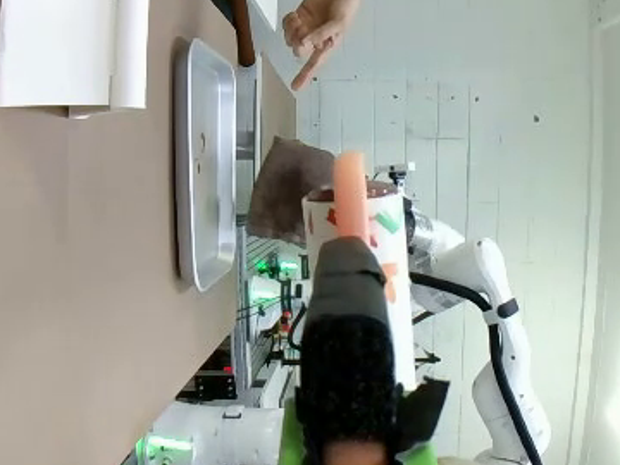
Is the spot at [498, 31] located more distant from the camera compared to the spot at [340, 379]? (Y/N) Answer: Y
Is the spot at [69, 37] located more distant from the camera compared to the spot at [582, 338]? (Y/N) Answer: N
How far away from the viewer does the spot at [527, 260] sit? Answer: 4.01 m
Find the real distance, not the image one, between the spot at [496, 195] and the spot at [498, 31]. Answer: 1.12 m
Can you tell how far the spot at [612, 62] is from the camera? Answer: 3.54 m
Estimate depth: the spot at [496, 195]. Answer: 3.99 m
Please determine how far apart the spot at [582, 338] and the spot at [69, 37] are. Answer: 4.24 m
